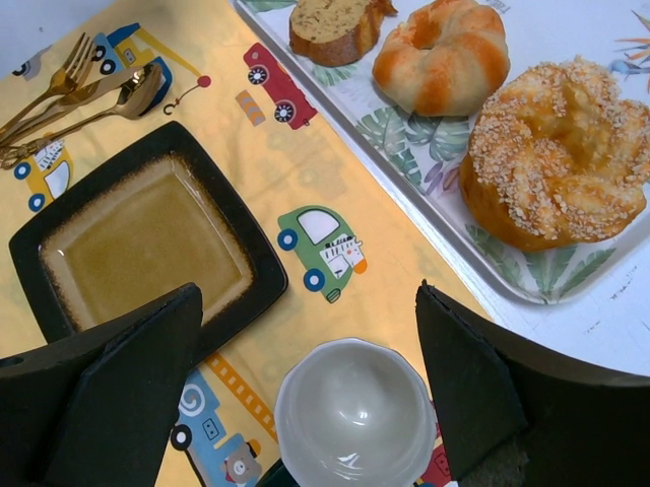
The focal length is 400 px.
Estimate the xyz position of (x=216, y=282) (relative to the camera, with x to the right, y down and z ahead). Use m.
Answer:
(-0.092, 0.028, 0.337)

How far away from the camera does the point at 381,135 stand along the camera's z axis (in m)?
0.353

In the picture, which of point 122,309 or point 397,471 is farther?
point 122,309

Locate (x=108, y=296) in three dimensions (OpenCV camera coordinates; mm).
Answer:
(-192, 42, 349)

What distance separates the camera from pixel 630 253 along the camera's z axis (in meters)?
0.305

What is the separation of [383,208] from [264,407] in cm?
19.1

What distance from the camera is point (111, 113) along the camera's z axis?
0.394m

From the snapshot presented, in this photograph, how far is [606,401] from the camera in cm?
5.0

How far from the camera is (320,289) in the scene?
0.333 m

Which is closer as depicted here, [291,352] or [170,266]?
[291,352]

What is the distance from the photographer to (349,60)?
1.203 feet

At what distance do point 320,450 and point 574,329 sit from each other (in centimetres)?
21.3

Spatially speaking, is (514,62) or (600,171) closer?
(600,171)

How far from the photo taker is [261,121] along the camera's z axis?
0.373 m

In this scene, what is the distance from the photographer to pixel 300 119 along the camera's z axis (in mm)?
369

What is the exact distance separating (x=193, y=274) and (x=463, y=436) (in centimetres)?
28.5

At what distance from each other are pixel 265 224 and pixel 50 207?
196 mm
